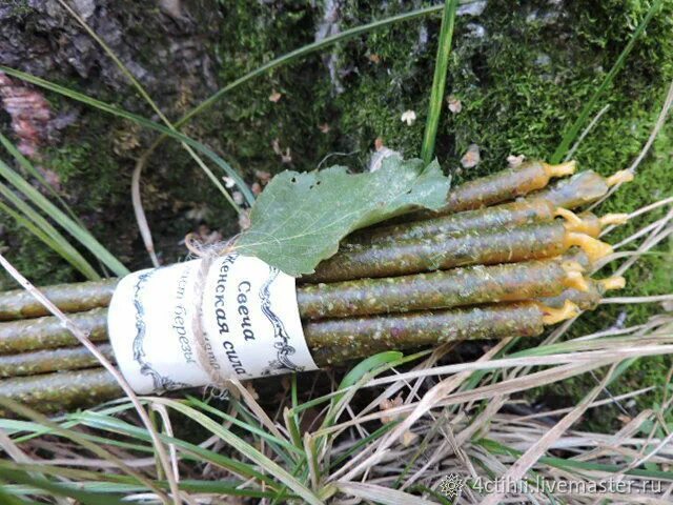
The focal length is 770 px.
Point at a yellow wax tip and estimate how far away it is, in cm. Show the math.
Pixel: (589, 245)
Endpoints: (566, 235), (610, 254)
Apparent size = sqrt((610 - 566)**2 + (254 - 235)**2) = 48 px
Real size ~ 1.1 cm
Distance = focal length * real size / apparent size = 770 * 1.1 / 48 = 17.6 cm
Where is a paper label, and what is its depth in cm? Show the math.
Pixel: (223, 321)
Endpoints: (109, 331), (299, 319)
Apparent size = sqrt((299 - 109)**2 + (331 - 319)**2) = 190 px
Real size ~ 4.4 cm
Distance = focal length * real size / apparent size = 770 * 4.4 / 190 = 17.8 cm
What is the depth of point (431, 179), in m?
0.179
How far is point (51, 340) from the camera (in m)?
0.186
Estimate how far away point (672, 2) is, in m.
0.185
